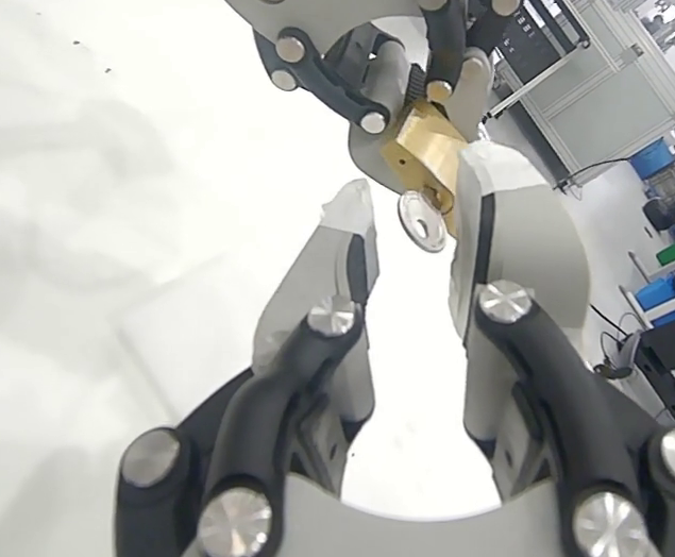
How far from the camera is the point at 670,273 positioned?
326.8 centimetres

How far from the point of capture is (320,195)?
396 mm

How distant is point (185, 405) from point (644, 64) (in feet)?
10.796

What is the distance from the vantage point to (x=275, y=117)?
40.0 centimetres

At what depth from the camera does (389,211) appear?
1.459 ft

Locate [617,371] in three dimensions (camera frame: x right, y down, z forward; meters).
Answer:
(1.134, 0.383, 2.006)

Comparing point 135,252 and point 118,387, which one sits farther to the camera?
point 135,252

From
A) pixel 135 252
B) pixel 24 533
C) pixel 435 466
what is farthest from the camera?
pixel 435 466

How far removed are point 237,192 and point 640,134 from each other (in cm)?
319.1

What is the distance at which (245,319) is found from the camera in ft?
1.014

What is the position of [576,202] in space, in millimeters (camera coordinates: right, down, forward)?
(1633, -501, 3248)

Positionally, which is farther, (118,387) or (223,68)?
(223,68)

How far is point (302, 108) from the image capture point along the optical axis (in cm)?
42.9

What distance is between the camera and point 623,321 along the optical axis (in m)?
2.719

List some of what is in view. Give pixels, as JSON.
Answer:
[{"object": "lock", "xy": [422, 154]}, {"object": "key", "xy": [422, 218]}]

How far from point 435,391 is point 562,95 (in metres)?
3.125

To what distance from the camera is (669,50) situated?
2678 mm

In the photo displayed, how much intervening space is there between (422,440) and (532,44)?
2790mm
